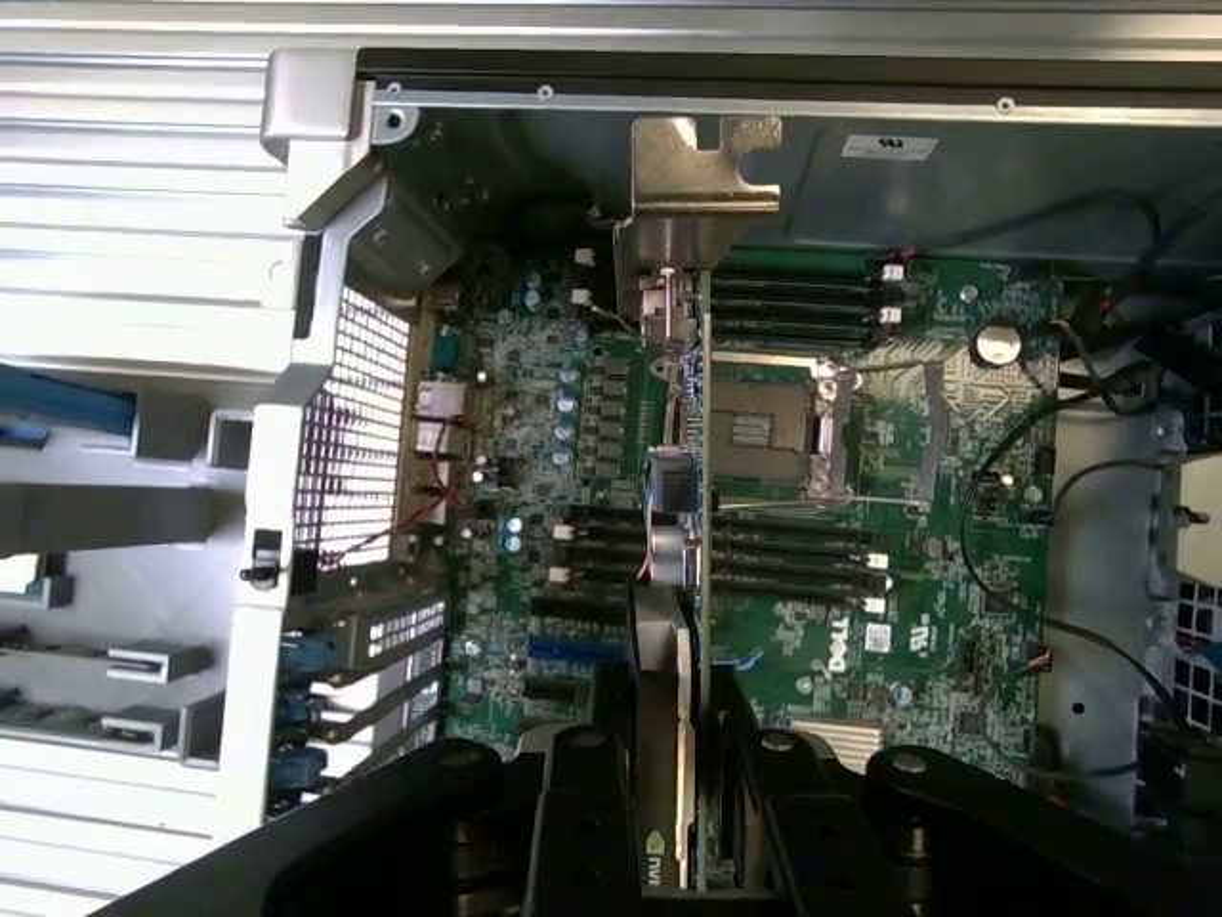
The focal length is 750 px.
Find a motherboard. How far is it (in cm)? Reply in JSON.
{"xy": [854, 392], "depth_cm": 36.0}
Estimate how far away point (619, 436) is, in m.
0.374
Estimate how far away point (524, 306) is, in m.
0.388
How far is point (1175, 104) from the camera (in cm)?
21.4
